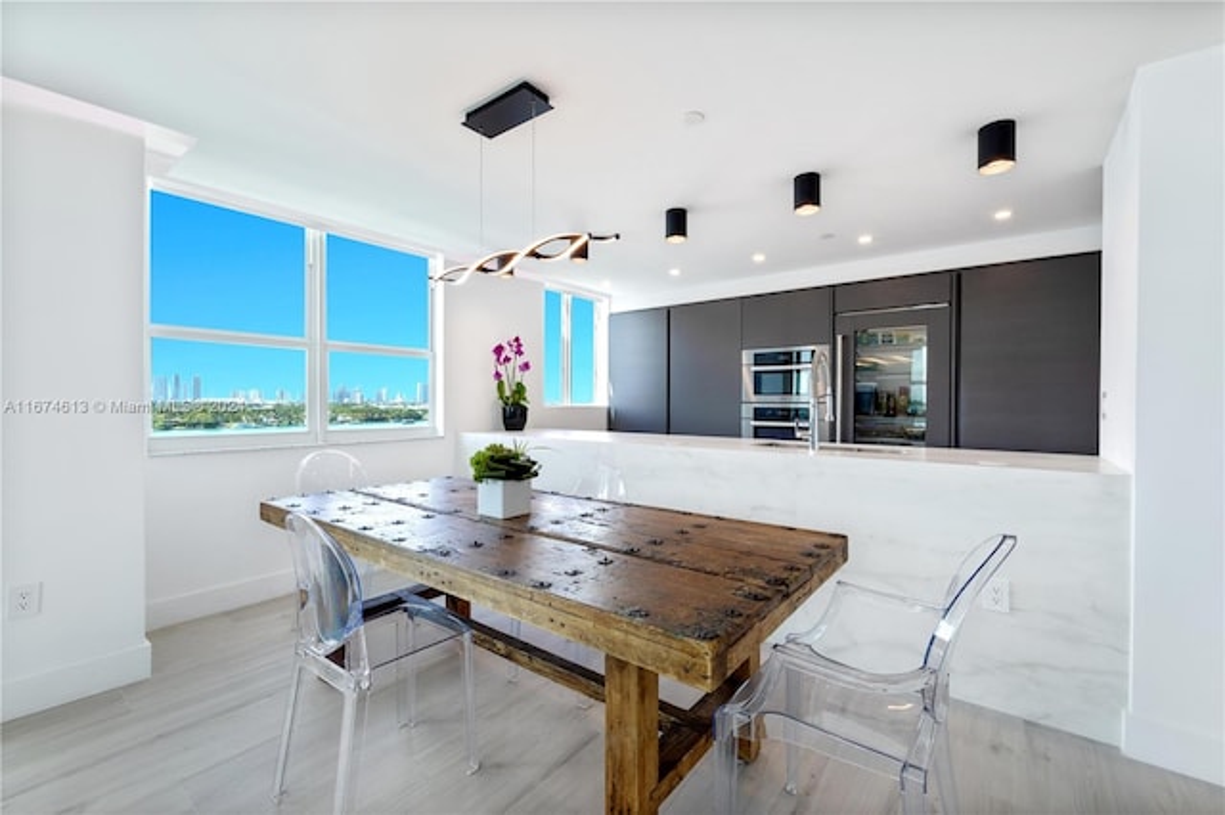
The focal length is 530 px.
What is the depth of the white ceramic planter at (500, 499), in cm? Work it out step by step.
Edges: (476, 499), (532, 499)
Actual size: about 22.2 cm
Size in pixels = 532 - 476 = 56 px
Depth = focal length * actual size / size in pixels = 530 * 22.2 / 56 = 210.1 cm
